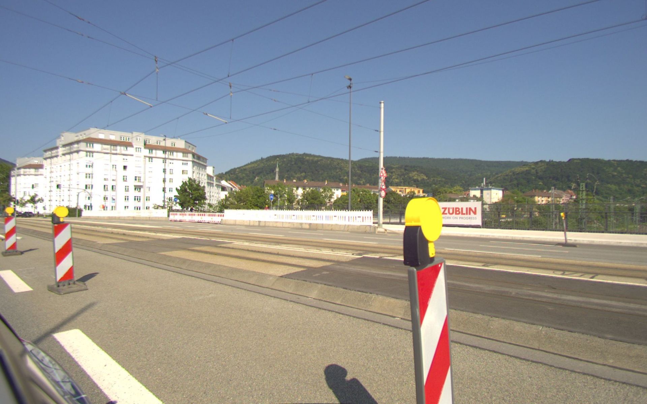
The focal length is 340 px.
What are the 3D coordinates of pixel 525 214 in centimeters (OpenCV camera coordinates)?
(1437, 92, 2335)

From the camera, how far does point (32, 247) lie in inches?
507

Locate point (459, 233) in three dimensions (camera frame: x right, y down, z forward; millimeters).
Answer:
(9211, 2061, 21891)

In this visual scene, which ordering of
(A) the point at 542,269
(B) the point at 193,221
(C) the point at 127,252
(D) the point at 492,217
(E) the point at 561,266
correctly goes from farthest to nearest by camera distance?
(B) the point at 193,221
(D) the point at 492,217
(C) the point at 127,252
(E) the point at 561,266
(A) the point at 542,269

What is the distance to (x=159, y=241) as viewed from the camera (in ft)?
43.5

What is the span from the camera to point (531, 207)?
23228 millimetres

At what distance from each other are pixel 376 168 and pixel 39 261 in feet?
68.9

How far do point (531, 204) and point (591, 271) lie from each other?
19026mm

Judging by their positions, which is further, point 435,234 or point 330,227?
point 330,227

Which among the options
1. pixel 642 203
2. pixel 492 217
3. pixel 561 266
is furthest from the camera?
pixel 492 217

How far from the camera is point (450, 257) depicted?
8.79 m

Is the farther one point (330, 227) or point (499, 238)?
point (330, 227)

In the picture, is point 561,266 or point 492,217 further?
point 492,217

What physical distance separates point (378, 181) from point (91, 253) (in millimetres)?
19434

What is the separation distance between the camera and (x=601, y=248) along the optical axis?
14.2 metres

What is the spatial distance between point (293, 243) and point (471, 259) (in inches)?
244

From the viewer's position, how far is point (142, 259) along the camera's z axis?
367 inches

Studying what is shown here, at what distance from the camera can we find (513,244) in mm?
16049

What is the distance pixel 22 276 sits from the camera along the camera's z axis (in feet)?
24.0

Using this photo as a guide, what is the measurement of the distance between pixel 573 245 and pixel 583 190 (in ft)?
90.3

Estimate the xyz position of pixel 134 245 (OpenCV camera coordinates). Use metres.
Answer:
(-6.23, 1.49, 11.42)

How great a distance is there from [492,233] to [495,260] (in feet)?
48.1

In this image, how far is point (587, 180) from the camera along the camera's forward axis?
118 ft
